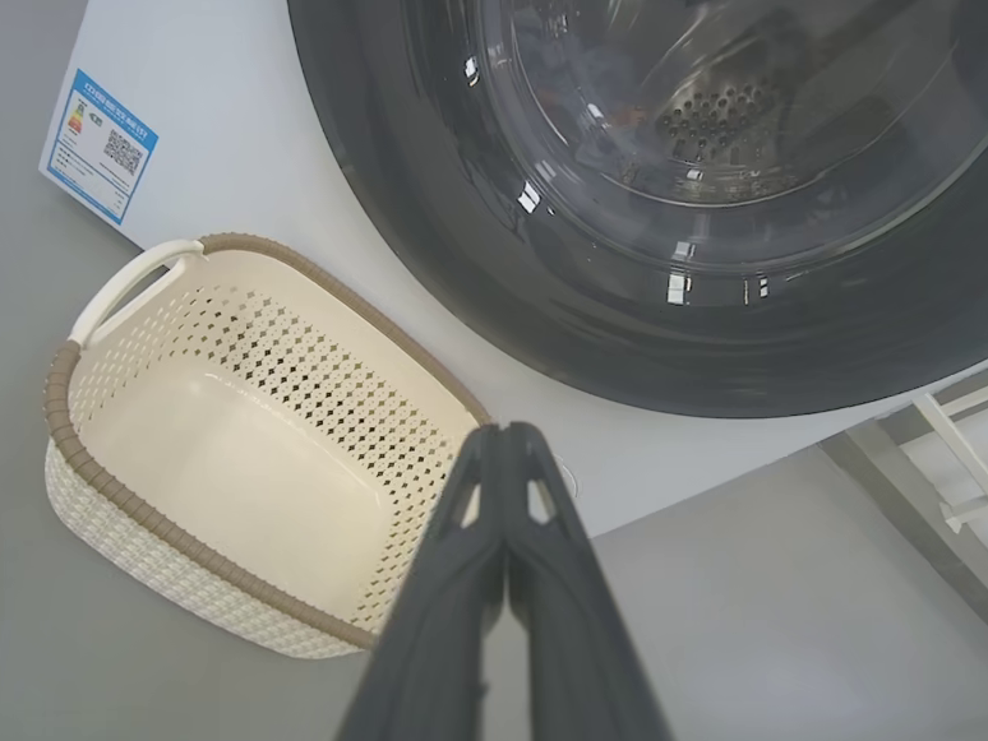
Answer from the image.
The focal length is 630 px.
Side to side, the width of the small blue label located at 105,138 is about three inches.
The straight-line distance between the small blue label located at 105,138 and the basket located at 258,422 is nine inches.
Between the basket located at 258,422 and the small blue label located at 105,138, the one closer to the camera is the small blue label.
